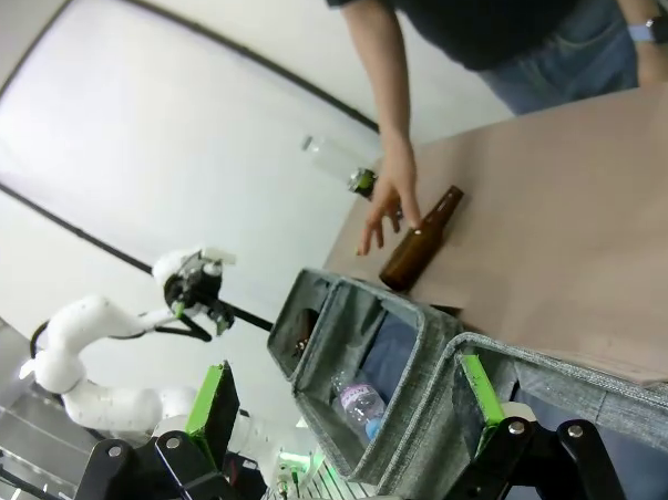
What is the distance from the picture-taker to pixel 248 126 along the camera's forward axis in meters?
1.675

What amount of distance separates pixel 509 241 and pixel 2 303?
2066 mm

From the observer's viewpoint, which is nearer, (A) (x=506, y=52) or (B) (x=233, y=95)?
(A) (x=506, y=52)

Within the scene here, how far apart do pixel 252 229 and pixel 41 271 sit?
0.959m

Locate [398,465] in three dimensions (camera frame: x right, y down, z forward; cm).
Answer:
(6.4, 21.4, 35.9)

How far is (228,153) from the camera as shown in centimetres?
164.0

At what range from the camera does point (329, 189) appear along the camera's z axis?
5.862ft

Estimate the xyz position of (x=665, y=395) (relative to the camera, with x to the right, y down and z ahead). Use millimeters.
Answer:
(198, 86, 169)

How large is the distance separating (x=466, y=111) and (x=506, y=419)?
5.736 ft

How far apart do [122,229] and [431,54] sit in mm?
1425

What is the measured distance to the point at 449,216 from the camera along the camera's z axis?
2.111ft

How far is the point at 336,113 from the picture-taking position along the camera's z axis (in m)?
1.808

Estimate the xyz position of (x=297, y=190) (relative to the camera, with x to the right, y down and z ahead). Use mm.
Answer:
(-159, -258, 1739)

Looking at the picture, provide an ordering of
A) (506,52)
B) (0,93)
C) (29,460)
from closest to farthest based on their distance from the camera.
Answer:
(506,52)
(0,93)
(29,460)

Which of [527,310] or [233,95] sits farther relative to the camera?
[233,95]

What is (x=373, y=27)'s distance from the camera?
0.567 m

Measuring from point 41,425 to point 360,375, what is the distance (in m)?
3.831

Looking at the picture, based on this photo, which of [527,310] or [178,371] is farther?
[178,371]

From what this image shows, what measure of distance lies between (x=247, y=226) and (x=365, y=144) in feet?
2.210

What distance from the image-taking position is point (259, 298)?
1.656 metres

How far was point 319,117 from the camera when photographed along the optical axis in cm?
178.4

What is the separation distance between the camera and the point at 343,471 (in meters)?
0.430

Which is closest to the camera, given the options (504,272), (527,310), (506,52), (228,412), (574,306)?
(228,412)
